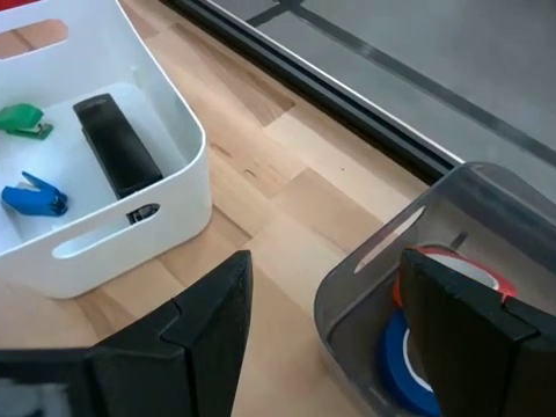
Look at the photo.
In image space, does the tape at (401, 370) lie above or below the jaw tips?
below
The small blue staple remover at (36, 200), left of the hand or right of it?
left
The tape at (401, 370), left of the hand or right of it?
right
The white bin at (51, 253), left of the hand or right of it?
left
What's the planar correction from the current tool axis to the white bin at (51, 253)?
left 5.3 inches, down 1.2 inches
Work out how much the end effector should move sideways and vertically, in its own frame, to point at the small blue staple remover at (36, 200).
left 7.4 inches, down 1.1 inches
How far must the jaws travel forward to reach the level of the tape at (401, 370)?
about 2.5 inches
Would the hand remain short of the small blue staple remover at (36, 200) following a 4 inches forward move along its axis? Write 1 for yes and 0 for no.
1
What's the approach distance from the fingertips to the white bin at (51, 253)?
about 2.8 inches
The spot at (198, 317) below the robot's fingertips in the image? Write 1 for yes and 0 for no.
1
